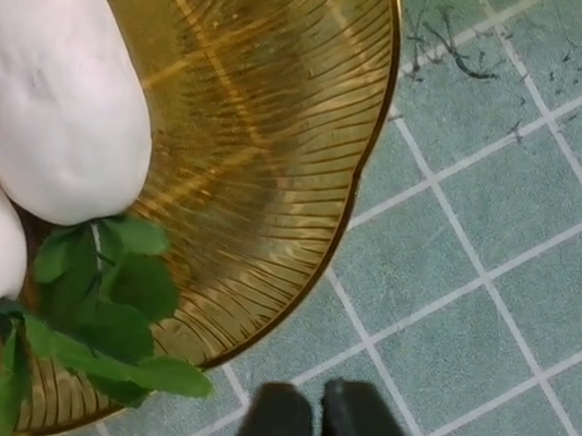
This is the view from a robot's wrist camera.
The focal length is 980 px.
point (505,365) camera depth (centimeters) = 34.5
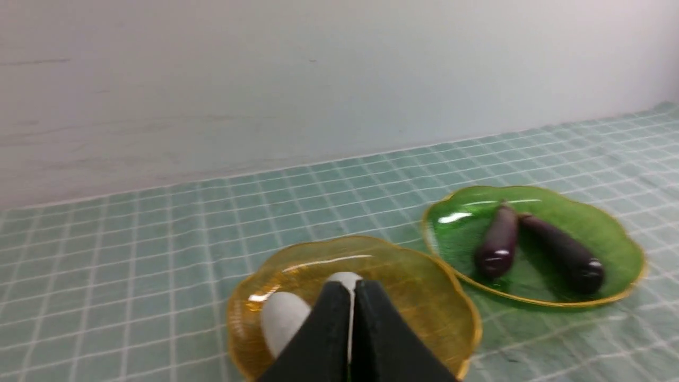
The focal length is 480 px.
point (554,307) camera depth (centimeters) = 51.1
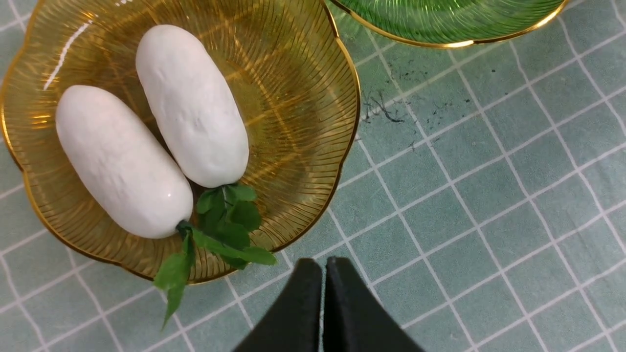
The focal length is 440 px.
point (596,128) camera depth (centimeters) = 35.5
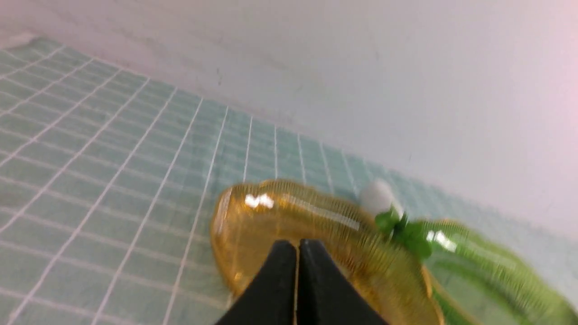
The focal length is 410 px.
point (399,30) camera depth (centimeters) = 71.9
